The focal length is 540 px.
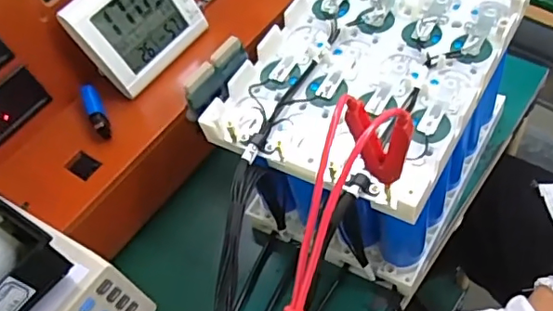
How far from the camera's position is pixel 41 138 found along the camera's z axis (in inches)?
20.76

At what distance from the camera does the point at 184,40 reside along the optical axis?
56.6 centimetres

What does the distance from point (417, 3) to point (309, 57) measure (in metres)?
0.110

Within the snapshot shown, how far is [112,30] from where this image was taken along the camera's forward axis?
52.4 centimetres

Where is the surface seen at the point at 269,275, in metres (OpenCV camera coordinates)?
(-0.004, 0.118, 0.520)

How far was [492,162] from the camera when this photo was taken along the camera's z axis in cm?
54.6

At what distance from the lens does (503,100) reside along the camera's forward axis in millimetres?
542

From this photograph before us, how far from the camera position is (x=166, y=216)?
586mm

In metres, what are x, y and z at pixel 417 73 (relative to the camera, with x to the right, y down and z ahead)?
(0.113, -0.062, 0.422)

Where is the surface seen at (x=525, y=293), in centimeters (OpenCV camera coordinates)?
(17.6, 9.8, 35.3)

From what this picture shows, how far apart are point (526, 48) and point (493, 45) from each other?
0.740 ft

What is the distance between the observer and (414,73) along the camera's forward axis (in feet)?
1.384

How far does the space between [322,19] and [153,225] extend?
0.274 metres

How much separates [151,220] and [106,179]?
0.311ft

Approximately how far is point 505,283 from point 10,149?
57.0cm

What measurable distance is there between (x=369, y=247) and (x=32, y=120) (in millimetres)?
326

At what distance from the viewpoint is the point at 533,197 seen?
1.927 ft

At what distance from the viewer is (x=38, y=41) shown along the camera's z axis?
518 millimetres
